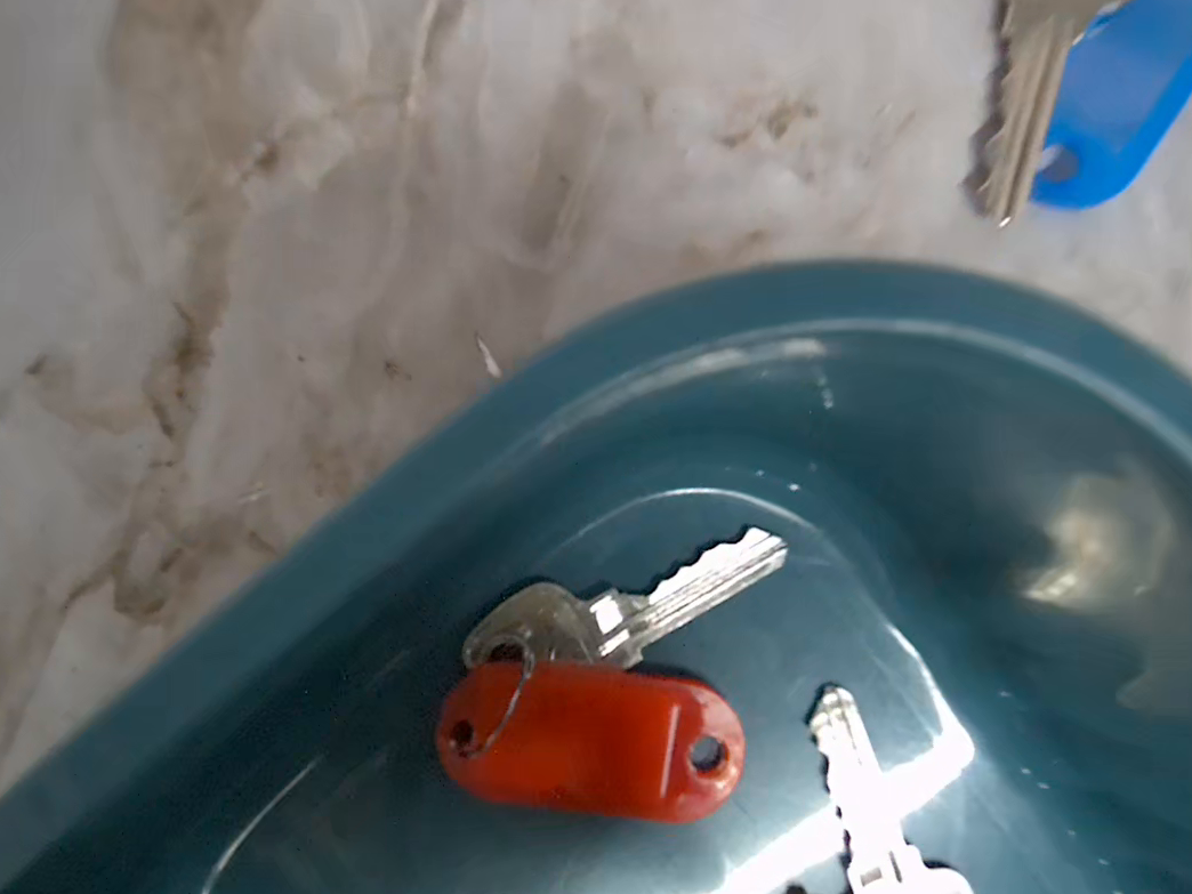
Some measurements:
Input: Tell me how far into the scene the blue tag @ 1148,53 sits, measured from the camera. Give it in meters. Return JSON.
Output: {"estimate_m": 0.118}
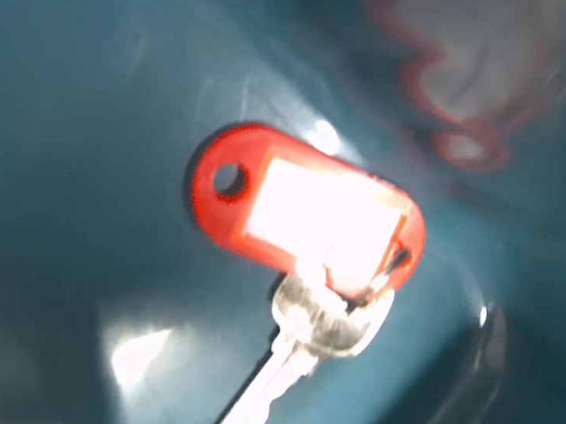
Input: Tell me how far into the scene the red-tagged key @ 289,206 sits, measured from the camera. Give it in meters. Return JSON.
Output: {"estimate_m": 0.093}
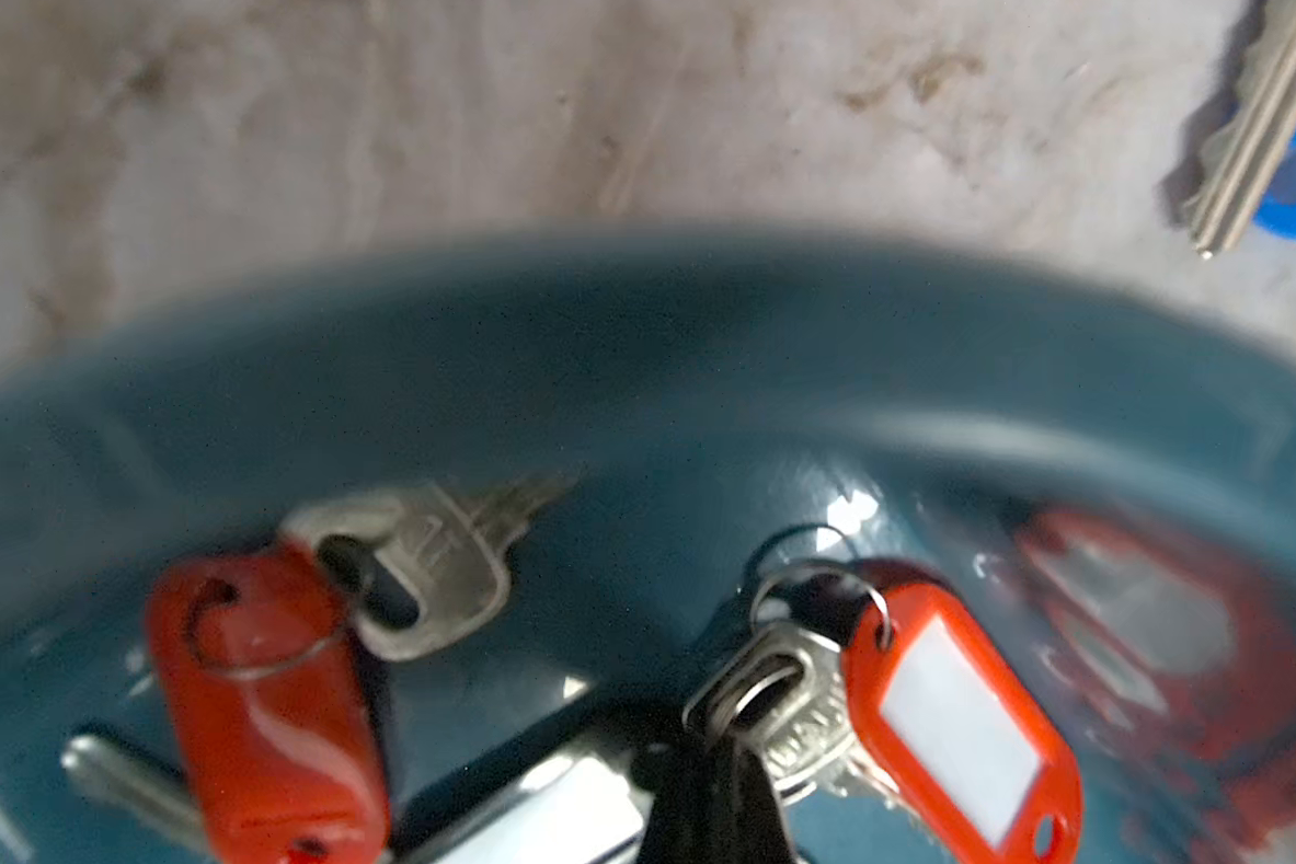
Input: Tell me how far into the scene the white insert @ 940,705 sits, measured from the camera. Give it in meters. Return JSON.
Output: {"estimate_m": 0.095}
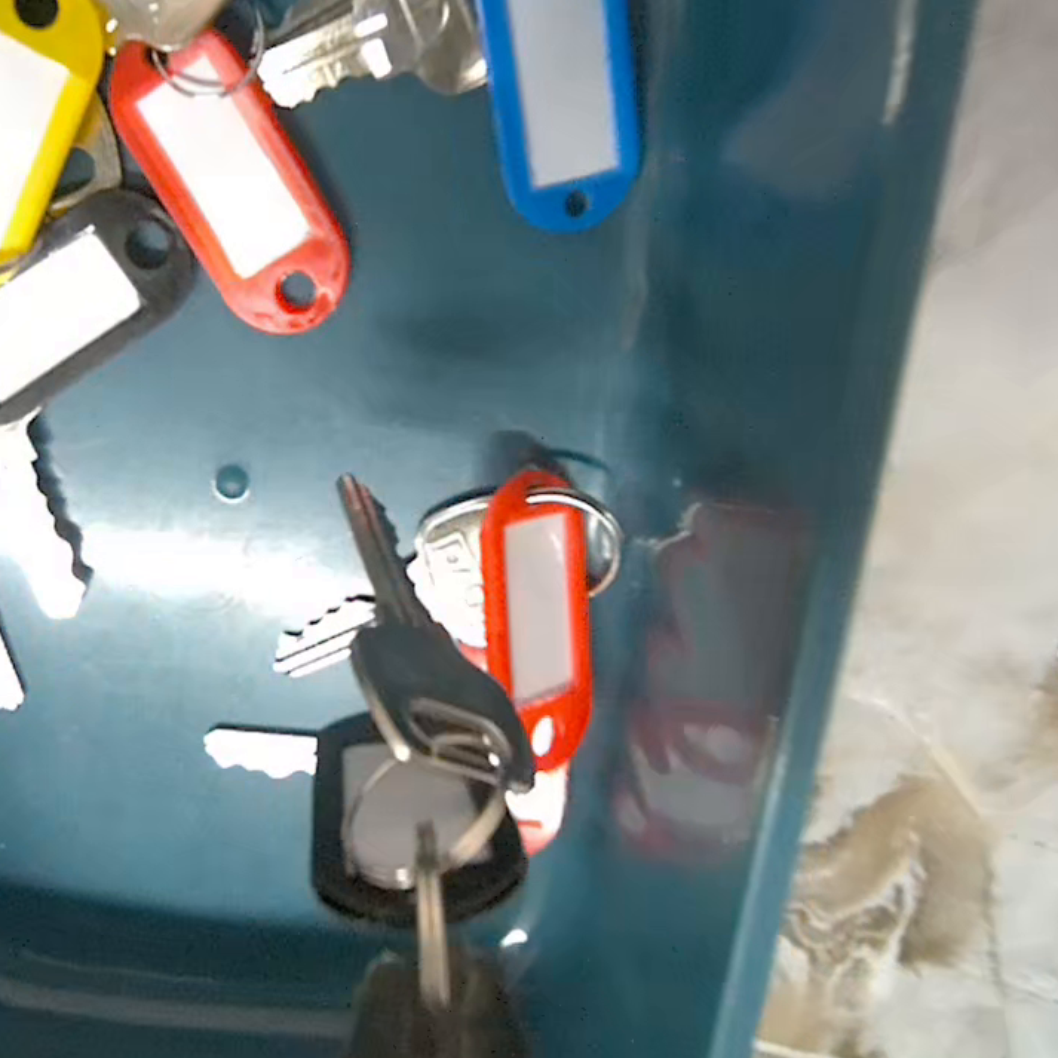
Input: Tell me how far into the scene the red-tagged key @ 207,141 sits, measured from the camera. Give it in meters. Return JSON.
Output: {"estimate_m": 0.153}
